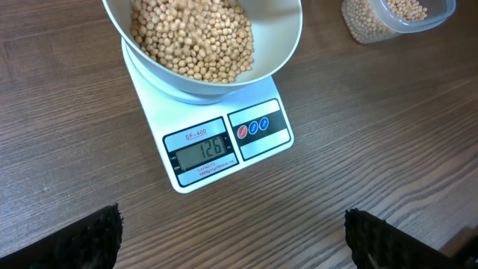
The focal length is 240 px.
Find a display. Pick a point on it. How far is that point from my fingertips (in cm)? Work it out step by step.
Where the fingertips would meet: pixel (237, 220), depth ≈ 9.5 cm
Display: pixel (203, 152), depth ≈ 25.4 cm
Ahead = object depth - fingertip depth = 25.4 - 9.5 = 15.9 cm
Right of the fingertips ≈ -3.7 cm
Down from the fingertips ≈ -1.6 cm
Straight-line distance = √(ahead² + right² + down²) = √(15.9² + (-3.7)² + (-1.6)²) = 16.4 cm
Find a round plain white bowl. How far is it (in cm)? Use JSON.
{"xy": [274, 15], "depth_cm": 25.1}
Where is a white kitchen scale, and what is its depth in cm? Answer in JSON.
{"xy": [219, 131], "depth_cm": 26.2}
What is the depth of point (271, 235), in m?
0.28
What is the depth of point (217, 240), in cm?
25.8
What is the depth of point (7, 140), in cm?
21.8
